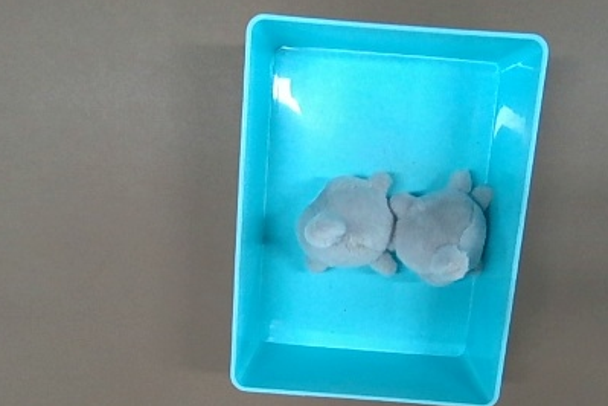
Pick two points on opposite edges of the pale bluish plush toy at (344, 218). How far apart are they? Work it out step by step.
True size ≈ 8.2 cm
Edges: (342, 177), (348, 265)
Apparent size = √((348 - 342)² + (265 - 177)²) = 88 px
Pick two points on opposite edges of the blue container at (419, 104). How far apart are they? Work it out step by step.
True size ≈ 24.8 cm
Edges: (238, 201), (524, 222)
Apparent size = √((524 - 238)² + (222 - 201)²) = 287 px
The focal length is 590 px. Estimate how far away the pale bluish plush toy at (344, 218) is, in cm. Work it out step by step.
Distance from the camera = focal length · true size / apparent size = 590 · 8.2 / 88 = 55.0 cm
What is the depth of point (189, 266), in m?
0.614
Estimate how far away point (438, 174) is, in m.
0.592
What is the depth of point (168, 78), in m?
0.575
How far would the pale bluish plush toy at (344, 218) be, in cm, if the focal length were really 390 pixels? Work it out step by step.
Distance from the camera = focal length · true size / apparent size = 390 · 8.2 / 88 = 36.3 cm
